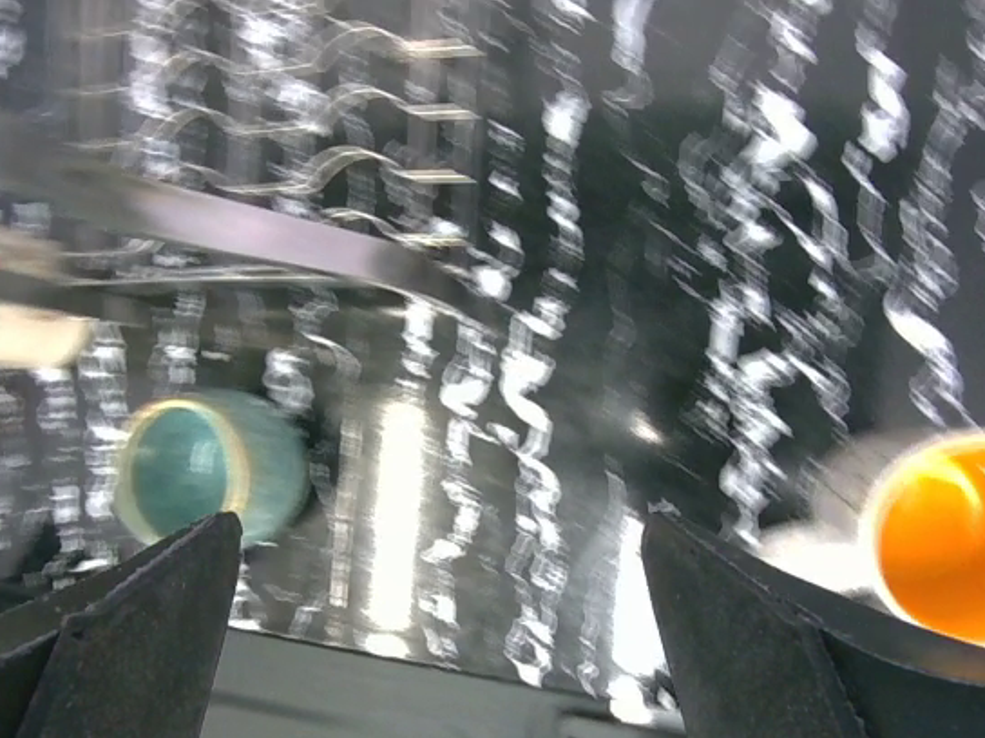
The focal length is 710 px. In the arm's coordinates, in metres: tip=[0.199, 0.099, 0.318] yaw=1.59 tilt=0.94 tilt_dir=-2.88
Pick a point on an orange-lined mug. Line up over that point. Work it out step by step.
Orange-lined mug: pixel (940, 512)
Going straight down, the gripper lands at: (601, 479)
Offset right in the picture ≈ 0.180 m
Offset up in the picture ≈ -0.016 m
Picture right, in the arm's axes = (cos(yaw), sin(yaw)) = (cos(1.59), sin(1.59)) = (-0.019, 1.000)
Picture up, in the arm's axes = (-sin(yaw), cos(yaw)) = (-1.000, -0.019)
Move = offset right · picture right + offset up · picture up = 0.180 · (-0.019, 1.000) + (-0.016) · (-1.000, -0.019) = (0.013, 0.180) m
Goal = tip + move = (0.199, 0.099) + (0.013, 0.180) = (0.212, 0.279) m
Length of the move = √(0.013² + 0.180²) = 0.180 m
Lined up already (within 0.02 m)? 0.180 ≥ 0.02, so no
